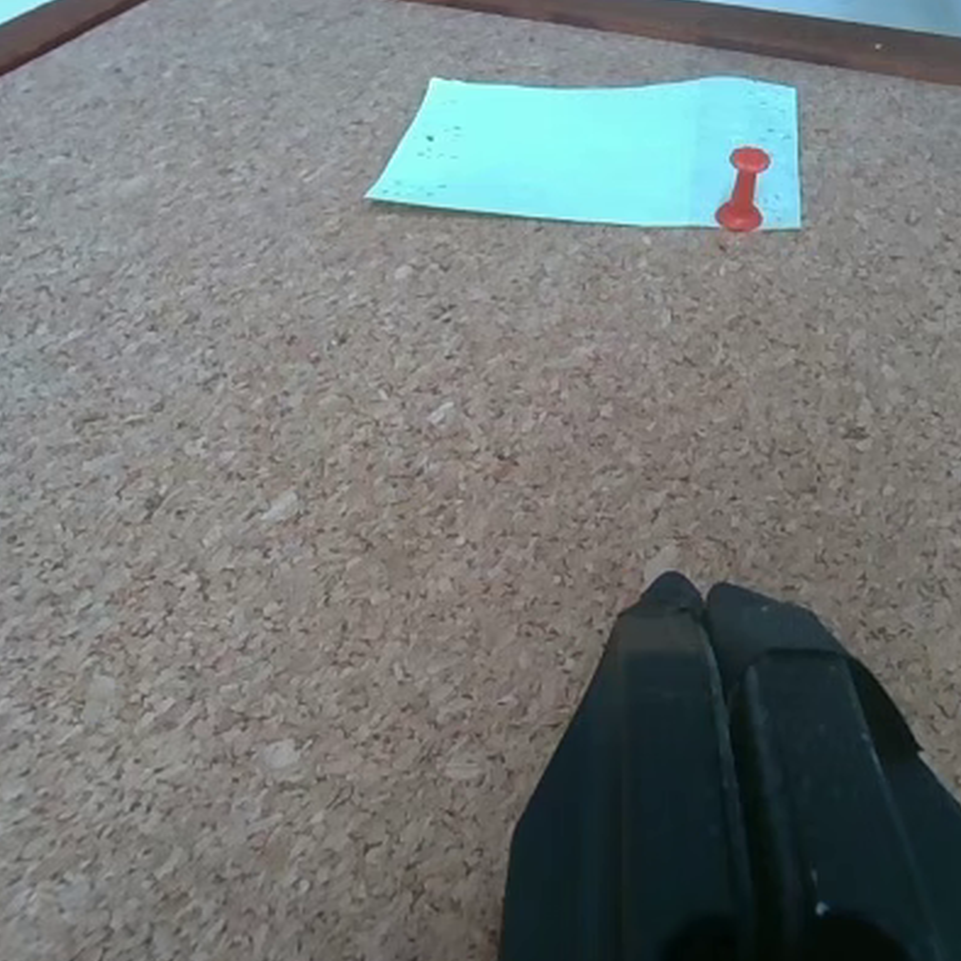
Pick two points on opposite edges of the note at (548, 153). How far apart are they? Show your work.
True size ≈ 7.6 cm
Opposite edges: (393, 153), (798, 153)
Size in the image = 798 − 393 = 405 px
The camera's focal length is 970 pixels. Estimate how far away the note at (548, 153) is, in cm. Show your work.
Distance = focal length × true size ÷ size in the image = 970 × 7.6 ÷ 405 = 18.2 cm
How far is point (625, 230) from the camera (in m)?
0.164
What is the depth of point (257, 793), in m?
0.097
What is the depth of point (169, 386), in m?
0.139
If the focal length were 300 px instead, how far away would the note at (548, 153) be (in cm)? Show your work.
Distance = focal length × true size ÷ size in the image = 300 × 7.6 ÷ 405 = 5.6 cm
